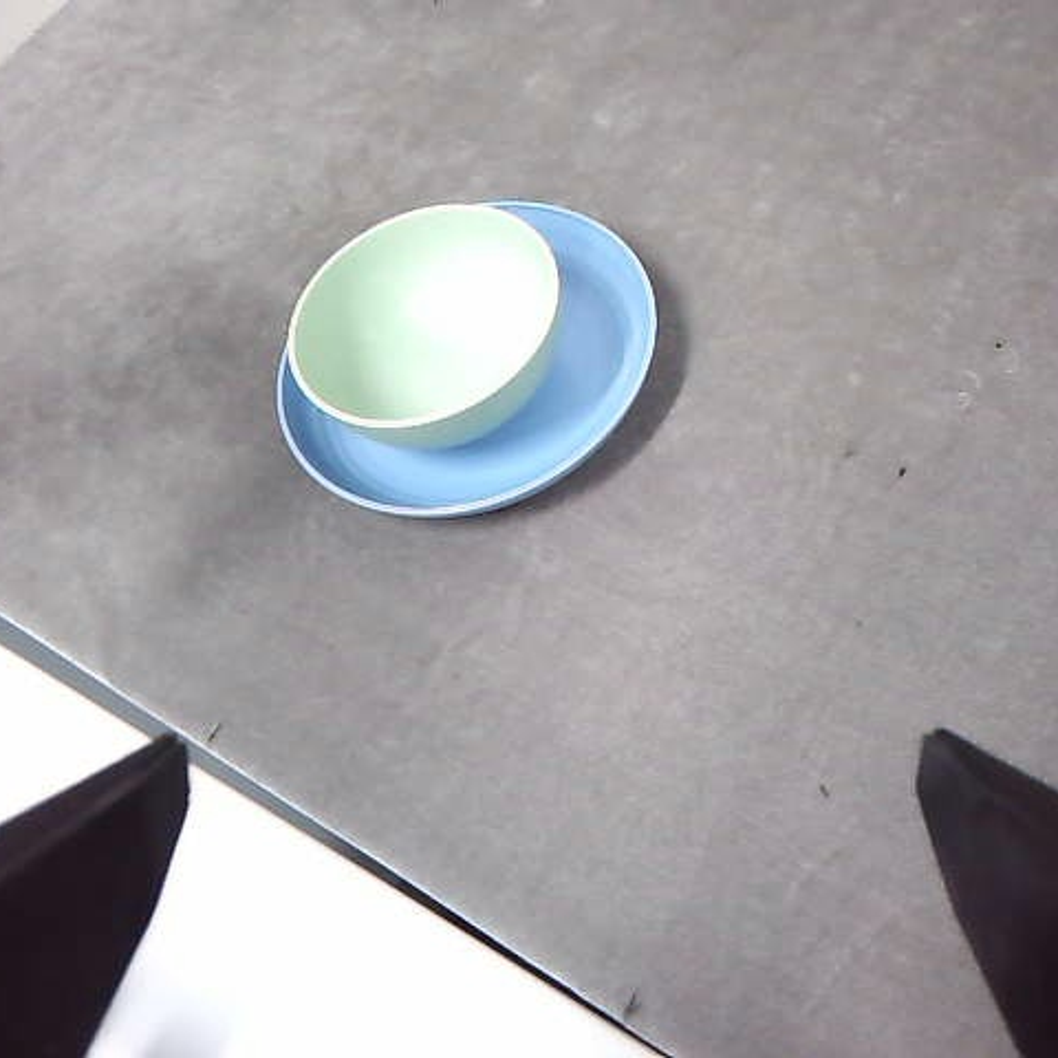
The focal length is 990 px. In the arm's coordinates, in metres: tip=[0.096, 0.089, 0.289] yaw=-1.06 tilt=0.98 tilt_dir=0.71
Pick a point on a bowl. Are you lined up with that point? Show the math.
Bowl: at (426, 325)
Going straight down, the gripper lands at: (766, 1035)
Error right in the image ≈ -0.140 m
Error up in the image ≈ 0.337 m
Image right, in the arm's axes = (cos(yaw), sin(yaw)) = (cos(-1.06), sin(-1.06)) = (0.489, -0.872)
Image up, in the arm's axes = (-sin(yaw), cos(yaw)) = (0.872, 0.489)
Move = error right * image right + error up * image up = -0.140 * (0.489, -0.872) + 0.337 * (0.872, 0.489) = (0.225, 0.287) m
Goal = tip + move = (0.096, 0.089) + (0.225, 0.287) = (0.321, 0.376) m
Length of the move = sqrt(0.225^2 + 0.287^2) = 0.365 m
Lined up (within 0.02 m)? 0.365 >= 0.02, so no
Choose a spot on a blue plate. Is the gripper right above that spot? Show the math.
Blue plate: at (602, 353)
Going straight down, the gripper lands at: (766, 1035)
Error right in the image ≈ -0.046 m
Error up in the image ≈ 0.306 m
Image right, in the arm's axes = (cos(yaw), sin(yaw)) = (cos(-1.06), sin(-1.06)) = (0.489, -0.872)
Image up, in the arm's axes = (-sin(yaw), cos(yaw)) = (0.872, 0.489)
Move = error right * image right + error up * image up = -0.046 * (0.489, -0.872) + 0.306 * (0.872, 0.489) = (0.244, 0.190) m
Goal = tip + move = (0.096, 0.089) + (0.244, 0.190) = (0.340, 0.279) m
Length of the move = sqrt(0.244^2 + 0.190^2) = 0.309 m
Lined up (within 0.02 m)? 0.309 >= 0.02, so no
